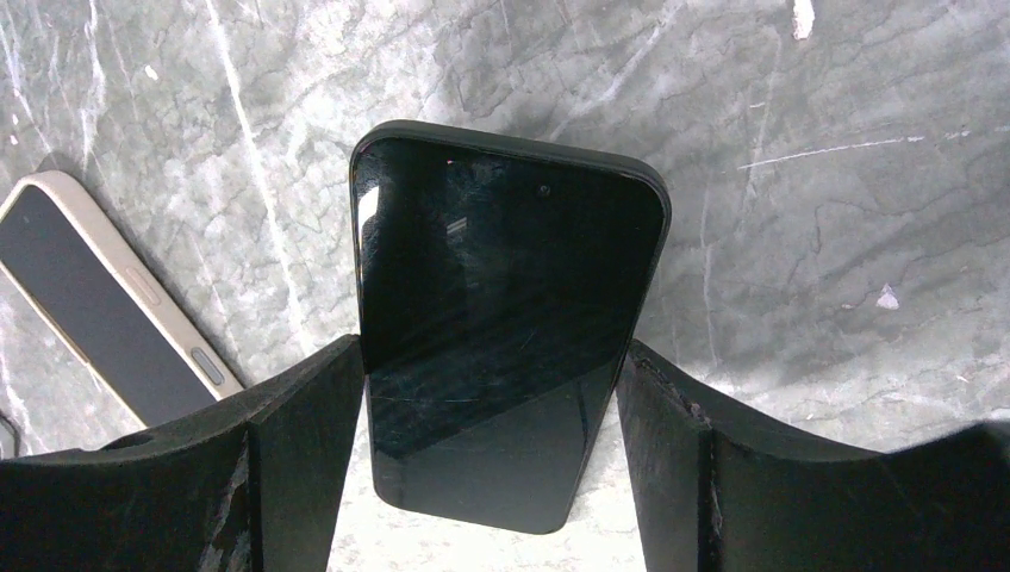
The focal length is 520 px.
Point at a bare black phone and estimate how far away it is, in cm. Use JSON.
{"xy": [510, 227], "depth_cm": 11.4}
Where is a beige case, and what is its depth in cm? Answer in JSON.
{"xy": [82, 211], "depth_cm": 20.0}
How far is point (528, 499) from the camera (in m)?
0.174
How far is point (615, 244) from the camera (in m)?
0.113
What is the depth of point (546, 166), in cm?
10.5
